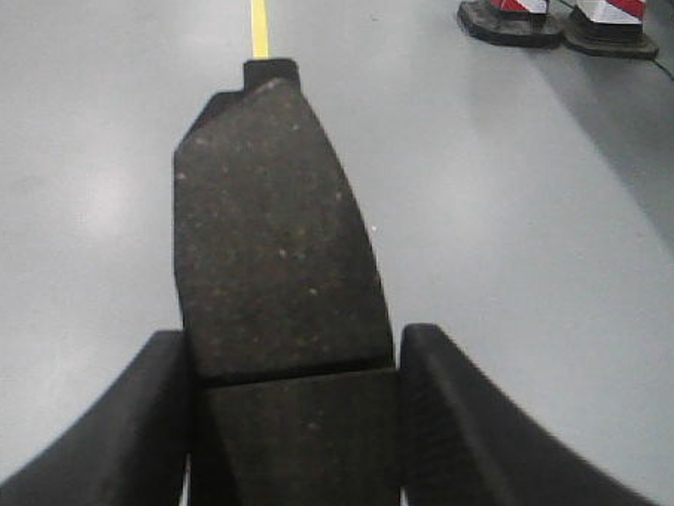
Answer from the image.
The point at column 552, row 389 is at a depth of 148.6cm.
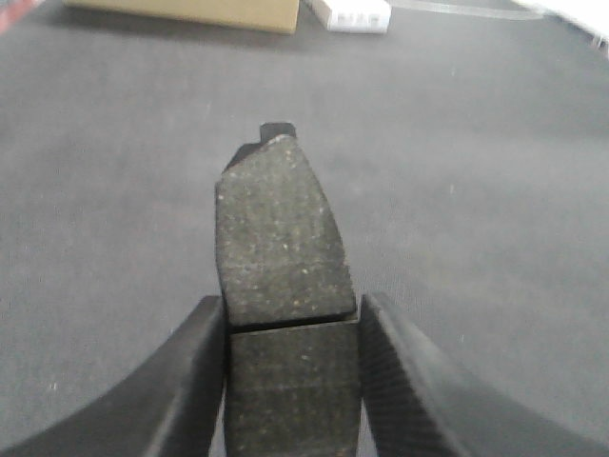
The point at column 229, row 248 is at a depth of 11.8cm.
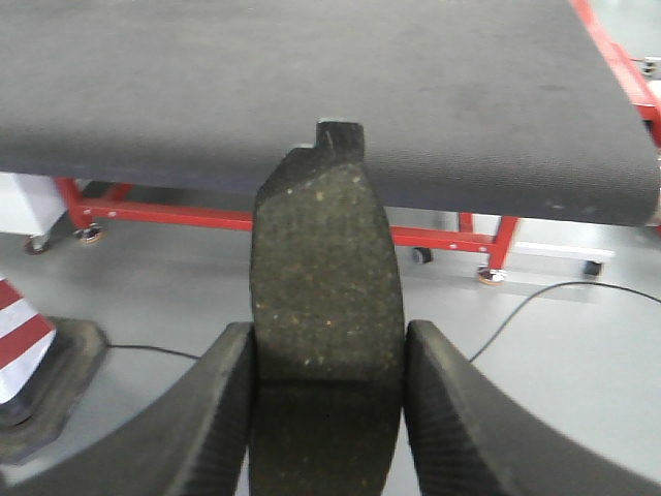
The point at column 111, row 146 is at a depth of 62.6cm.
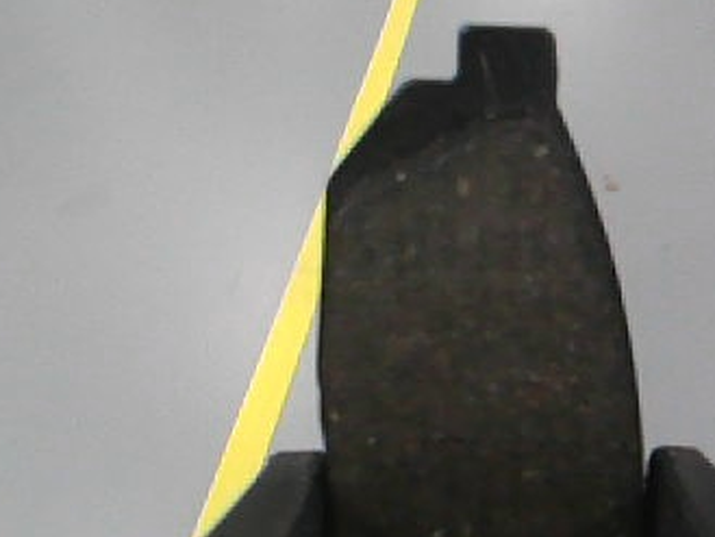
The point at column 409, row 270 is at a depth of 15.9cm.
